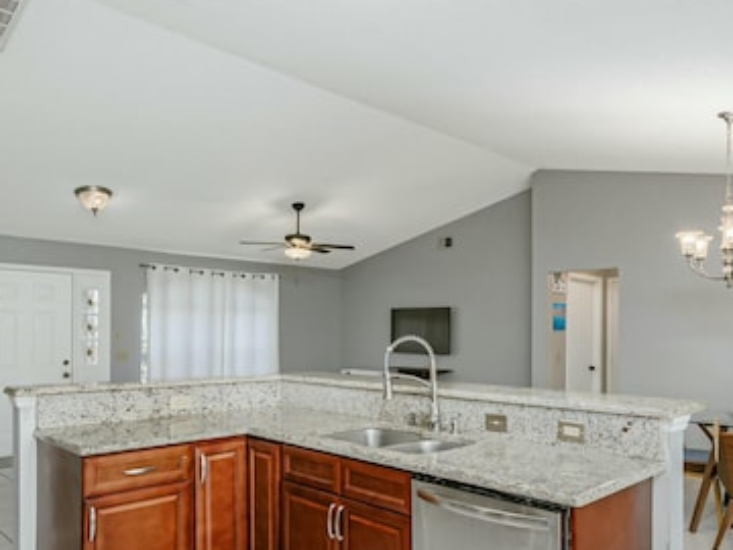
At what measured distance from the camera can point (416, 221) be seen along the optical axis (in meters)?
7.78

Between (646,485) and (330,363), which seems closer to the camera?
(646,485)

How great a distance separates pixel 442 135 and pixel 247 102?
1769mm

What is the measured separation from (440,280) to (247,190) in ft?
9.50

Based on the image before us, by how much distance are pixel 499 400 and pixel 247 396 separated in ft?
5.51

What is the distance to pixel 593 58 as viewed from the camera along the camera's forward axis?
9.40 ft

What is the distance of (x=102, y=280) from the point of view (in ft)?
23.8

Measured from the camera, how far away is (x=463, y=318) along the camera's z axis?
7.63 metres

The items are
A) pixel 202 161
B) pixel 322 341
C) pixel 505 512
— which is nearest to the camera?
pixel 505 512

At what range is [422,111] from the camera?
4456 mm

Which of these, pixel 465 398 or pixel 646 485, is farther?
pixel 465 398

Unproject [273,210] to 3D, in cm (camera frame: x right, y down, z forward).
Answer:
(-98, -67, 686)

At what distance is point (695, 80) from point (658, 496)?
2.01m

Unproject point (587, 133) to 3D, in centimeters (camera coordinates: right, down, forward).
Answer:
(159, -100, 438)

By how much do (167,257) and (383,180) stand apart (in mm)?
3043

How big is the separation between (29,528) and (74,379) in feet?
14.5

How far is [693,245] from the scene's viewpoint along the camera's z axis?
406cm

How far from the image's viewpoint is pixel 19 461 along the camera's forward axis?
2.78m

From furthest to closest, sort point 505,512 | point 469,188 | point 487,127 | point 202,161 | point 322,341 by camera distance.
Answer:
point 322,341, point 469,188, point 202,161, point 487,127, point 505,512

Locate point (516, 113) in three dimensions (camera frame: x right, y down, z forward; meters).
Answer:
(1.00, -1.06, 4.09)

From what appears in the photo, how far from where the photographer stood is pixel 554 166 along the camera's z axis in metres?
5.97

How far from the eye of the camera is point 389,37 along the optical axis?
307 cm

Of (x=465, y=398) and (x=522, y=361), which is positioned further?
(x=522, y=361)
